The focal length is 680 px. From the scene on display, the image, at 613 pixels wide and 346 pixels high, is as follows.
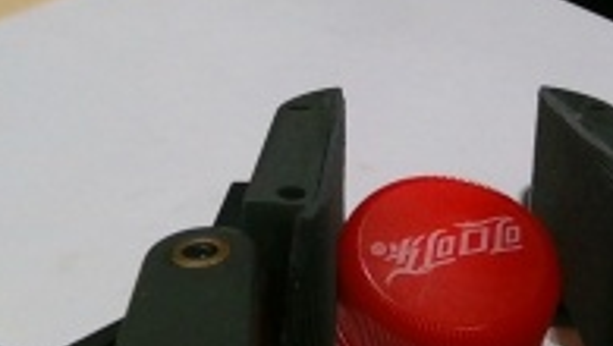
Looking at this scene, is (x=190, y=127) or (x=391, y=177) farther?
(x=190, y=127)

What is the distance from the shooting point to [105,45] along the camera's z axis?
1.515ft

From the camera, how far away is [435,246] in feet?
0.28

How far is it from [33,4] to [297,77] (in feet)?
0.73

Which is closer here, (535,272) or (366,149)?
(535,272)

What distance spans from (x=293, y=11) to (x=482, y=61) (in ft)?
0.46

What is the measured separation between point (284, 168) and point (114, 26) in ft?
1.38

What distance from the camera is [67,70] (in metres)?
0.44

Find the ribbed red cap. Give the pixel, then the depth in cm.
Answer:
[444,290], 7.9 cm

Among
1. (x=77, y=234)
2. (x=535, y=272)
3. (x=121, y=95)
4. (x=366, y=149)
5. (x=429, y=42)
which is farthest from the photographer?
(x=429, y=42)

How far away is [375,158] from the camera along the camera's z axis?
15.03 inches

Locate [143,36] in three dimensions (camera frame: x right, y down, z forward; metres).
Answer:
(-0.107, -0.092, 0.469)

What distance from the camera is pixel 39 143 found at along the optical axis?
0.40 meters

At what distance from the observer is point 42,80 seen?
0.44 metres

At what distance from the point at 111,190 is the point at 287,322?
304 mm

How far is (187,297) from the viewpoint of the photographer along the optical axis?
2.69 inches

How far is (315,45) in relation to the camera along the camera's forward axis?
46.1cm

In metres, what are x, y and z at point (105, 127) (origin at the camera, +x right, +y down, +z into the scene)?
(-0.113, -0.027, 0.405)
